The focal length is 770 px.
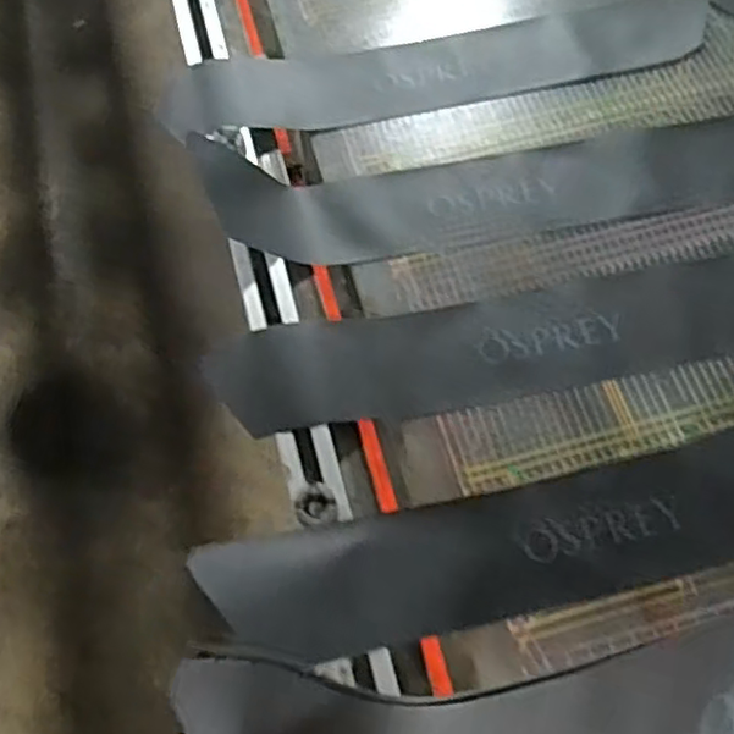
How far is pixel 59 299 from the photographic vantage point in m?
1.67

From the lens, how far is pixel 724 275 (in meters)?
0.81

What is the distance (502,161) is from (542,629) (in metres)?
0.51

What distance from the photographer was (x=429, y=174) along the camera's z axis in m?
0.89

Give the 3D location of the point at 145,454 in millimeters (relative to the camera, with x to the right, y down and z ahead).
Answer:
(-446, 177, 1550)

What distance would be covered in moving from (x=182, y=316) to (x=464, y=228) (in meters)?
0.95

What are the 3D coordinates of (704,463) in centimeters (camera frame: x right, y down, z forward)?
(30.9, 8.8, 72.0)

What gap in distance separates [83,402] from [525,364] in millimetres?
1104

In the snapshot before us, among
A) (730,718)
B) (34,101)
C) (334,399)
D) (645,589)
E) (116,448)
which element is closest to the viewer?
(730,718)

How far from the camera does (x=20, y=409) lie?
5.171ft

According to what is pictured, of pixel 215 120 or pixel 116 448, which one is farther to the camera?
pixel 116 448

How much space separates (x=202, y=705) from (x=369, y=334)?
52.7 centimetres

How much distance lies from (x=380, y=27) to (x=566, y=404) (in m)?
0.56

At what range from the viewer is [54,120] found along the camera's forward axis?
184.2cm

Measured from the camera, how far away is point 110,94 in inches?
73.70

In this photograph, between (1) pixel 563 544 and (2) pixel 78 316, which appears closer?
(1) pixel 563 544

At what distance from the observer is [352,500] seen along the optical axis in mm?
722

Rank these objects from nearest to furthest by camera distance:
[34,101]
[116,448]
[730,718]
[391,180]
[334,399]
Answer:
[730,718]
[334,399]
[391,180]
[116,448]
[34,101]

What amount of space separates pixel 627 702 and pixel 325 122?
738 millimetres

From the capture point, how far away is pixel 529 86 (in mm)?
927

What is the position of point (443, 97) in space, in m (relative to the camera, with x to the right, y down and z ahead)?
(0.092, -0.325, 0.927)

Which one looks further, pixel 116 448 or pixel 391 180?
pixel 116 448

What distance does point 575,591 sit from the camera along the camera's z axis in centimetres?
70.2
